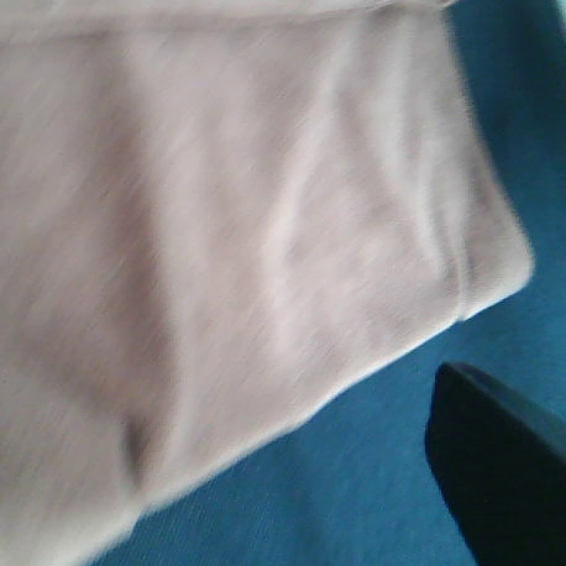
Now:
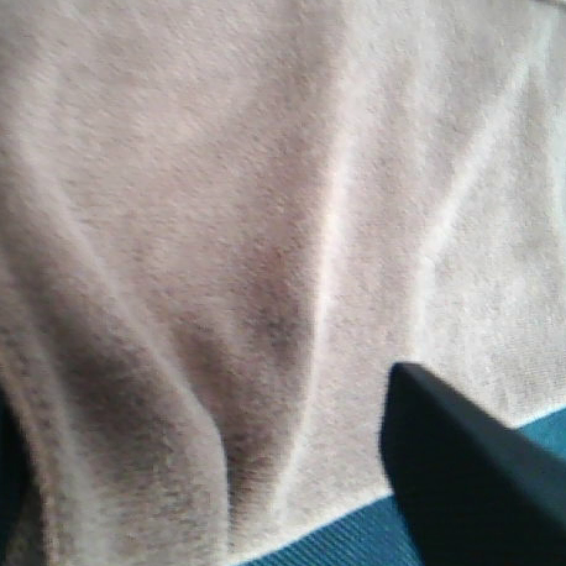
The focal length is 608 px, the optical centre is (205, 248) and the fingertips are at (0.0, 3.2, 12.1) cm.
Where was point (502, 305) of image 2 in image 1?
[361, 266]
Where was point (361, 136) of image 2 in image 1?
[188, 175]
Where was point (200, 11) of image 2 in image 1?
[30, 124]
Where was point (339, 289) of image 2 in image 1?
[197, 292]
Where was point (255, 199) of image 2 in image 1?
[104, 251]
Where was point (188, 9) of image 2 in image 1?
[20, 125]
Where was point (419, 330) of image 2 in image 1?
[280, 306]
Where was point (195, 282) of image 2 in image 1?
[68, 324]
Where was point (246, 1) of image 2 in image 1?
[64, 108]
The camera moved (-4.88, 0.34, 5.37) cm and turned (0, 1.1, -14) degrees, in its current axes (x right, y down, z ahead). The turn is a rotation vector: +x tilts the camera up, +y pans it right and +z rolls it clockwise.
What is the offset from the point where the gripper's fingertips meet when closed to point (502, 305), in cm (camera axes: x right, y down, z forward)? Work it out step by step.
Same point in image 1: (361, 266)
Lens distortion: small
With the camera's turn undone = (361, 266) rotated by (0, -1.1, 14) degrees = (340, 302)
Shift in x = 340 - 502 = -162 px
Pixels from centre = 340 - 205 = 135 px
Depth = (focal length * move right - pixels from centre * move ahead) / shift = (608 * (-4.88) - 135 * 5.37) / (-162) = (-2967.04 - 724.95) / (-162) = -3691.99 / (-162) = 22.8 cm
Right of the camera = (x - centre x) * depth / focal length = (502 - 205) * 22.8 / 608 = 11.1 cm
Down from the camera = (y - centre y) * depth / focal length = (305 - 248) * 22.8 / 608 = 2.1 cm
Offset = (right, down, depth) - fingertips = (11.1, 2.1, 22.8) - (0.0, 3.2, 12.1) = (11.1, -1.1, 10.7) cm
Would closing now pinch that exact spot? no
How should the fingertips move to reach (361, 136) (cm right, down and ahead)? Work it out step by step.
Same point in image 1: (188, 175)
Lens distortion: small
With the camera's turn undone = (188, 175) rotated by (0, -1.1, 14) degrees = (195, 172)
Shift in x = 195 - 361 = -166 px
Pixels from centre = 195 - 205 = -10 px
Depth = (focal length * move right - pixels from centre * move ahead) / shift = (608 * (-4.88) - (-10) * 5.37) / (-166) = (-2967.04 - (-53.7)) / (-166) = -2913.34 / (-166) = 17.6 cm
Right of the camera = (x - centre x) * depth / focal length = (361 - 205) * 17.6 / 608 = 4.5 cm
Down from the camera = (y - centre y) * depth / focal length = (136 - 248) * 17.6 / 608 = -3.2 cm
Offset = (right, down, depth) - fingertips = (4.5, -3.2, 17.6) - (0.0, 3.2, 12.1) = (4.5, -6.4, 5.5) cm
Would closing now pinch that exact spot? no
